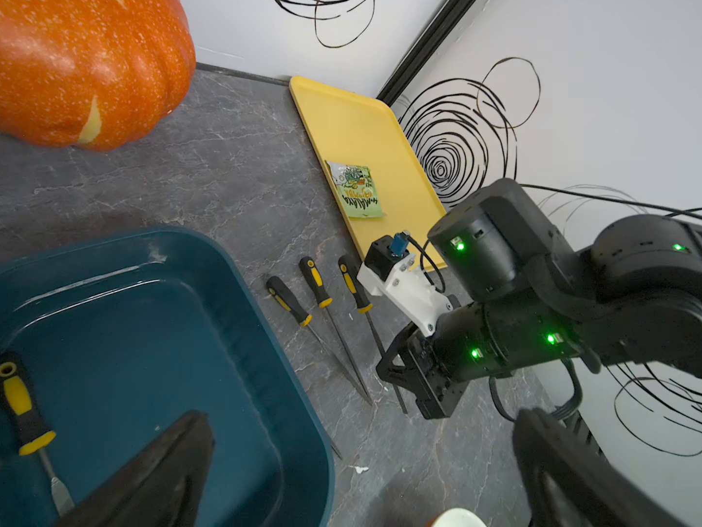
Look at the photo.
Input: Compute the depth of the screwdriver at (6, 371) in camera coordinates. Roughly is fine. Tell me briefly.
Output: Roughly 0.21m.
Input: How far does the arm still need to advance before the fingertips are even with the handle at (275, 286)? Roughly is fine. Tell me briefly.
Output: Looks like 0.23m.
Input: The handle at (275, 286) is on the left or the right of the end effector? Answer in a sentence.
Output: Pretty sure it's left.
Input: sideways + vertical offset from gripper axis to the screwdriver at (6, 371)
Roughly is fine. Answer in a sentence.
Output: It's 0.23m left and 0.08m down.
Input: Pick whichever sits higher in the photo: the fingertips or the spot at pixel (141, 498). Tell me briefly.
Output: The fingertips are higher in the photo.
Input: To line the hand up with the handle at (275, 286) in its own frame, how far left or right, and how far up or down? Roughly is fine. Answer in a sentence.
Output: Move 0.09m left and 0.11m down.
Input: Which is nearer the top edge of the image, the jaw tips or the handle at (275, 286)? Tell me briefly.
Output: The handle at (275, 286) is closer to the top edge than the jaw tips.
